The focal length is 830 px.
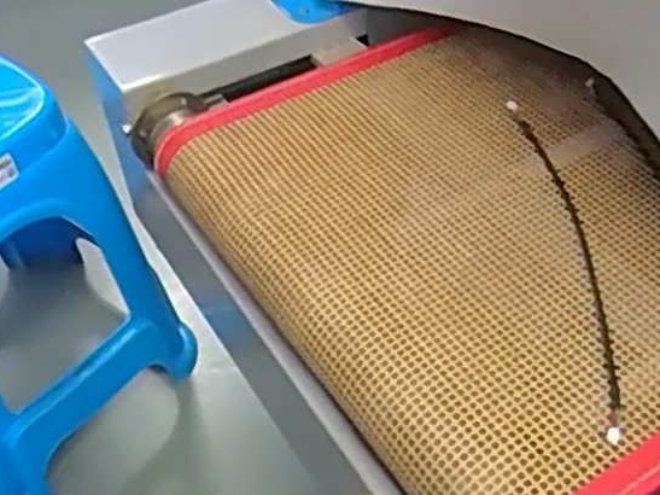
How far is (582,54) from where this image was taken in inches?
21.73

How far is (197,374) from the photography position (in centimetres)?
117.1

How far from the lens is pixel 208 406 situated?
3.859 feet

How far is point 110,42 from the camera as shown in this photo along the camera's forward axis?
676mm

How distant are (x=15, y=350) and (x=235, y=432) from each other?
1.324ft

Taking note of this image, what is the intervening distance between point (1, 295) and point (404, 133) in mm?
929

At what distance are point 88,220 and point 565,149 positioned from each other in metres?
0.586

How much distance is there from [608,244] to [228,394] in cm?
75.6

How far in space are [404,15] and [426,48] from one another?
3.2cm

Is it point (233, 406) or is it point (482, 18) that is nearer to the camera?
point (482, 18)

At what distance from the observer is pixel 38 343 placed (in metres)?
1.318

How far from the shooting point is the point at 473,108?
60.4 centimetres

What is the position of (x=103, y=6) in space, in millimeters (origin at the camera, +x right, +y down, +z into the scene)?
(-542, -576, 2026)

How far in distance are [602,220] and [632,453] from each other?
0.171 meters

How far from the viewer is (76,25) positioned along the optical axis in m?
2.012

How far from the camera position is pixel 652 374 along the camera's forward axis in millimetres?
441

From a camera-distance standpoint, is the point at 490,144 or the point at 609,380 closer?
the point at 609,380

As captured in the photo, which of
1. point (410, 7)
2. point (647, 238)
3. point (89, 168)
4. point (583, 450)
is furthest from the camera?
point (89, 168)

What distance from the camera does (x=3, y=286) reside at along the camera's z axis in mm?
1328

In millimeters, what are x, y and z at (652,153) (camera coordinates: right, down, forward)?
(230, -67, 583)

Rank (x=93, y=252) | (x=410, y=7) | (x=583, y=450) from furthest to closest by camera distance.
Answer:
1. (x=93, y=252)
2. (x=410, y=7)
3. (x=583, y=450)

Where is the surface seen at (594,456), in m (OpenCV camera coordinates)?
(0.131, 0.104, 0.406)
